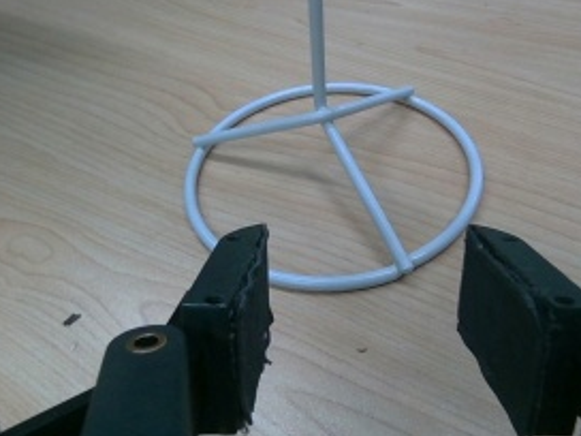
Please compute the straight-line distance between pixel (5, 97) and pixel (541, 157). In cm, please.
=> roughly 30.6 cm
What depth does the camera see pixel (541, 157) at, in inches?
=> Estimated at 8.2 in.
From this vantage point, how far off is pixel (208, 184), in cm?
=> It's about 22.1 cm away.
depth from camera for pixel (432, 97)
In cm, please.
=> About 24.9 cm.
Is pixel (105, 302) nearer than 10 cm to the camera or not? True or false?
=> False
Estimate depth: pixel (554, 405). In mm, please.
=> It's 69 mm away.
